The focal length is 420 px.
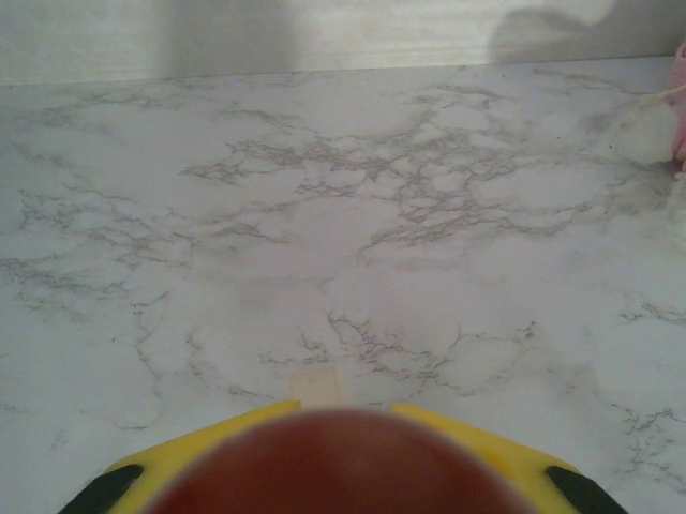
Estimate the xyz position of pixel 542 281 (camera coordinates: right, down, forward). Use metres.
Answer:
(0.153, 0.016, 0.321)

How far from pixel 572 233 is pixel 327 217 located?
8.06 inches

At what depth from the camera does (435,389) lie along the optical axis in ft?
0.90

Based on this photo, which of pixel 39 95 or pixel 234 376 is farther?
pixel 39 95

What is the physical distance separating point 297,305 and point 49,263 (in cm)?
21.3

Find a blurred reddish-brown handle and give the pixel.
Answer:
(343, 471)

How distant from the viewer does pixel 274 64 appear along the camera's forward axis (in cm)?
49.4

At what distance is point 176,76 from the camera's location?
0.50m

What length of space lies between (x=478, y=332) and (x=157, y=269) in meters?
0.25

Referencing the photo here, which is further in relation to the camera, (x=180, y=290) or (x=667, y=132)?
(x=667, y=132)

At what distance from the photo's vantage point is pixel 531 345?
0.952 feet

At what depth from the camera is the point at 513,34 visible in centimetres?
47.3

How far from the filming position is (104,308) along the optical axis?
0.32 meters

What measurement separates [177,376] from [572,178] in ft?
1.22

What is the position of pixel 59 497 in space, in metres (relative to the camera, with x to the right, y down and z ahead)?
(-0.165, 0.139, 0.244)

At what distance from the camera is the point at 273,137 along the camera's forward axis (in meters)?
0.43

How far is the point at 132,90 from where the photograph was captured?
0.49 m

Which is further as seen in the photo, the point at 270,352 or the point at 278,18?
the point at 278,18
